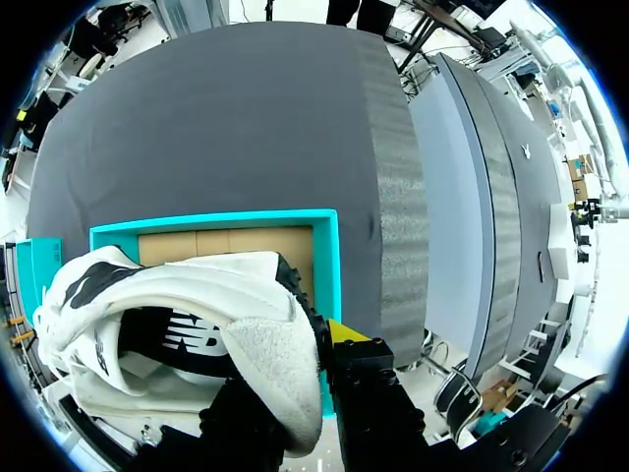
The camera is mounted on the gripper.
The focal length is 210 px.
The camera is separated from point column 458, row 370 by 68.4 centimetres.
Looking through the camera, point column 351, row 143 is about 37.6 centimetres away.
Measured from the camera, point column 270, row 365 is 6.1 centimetres away.
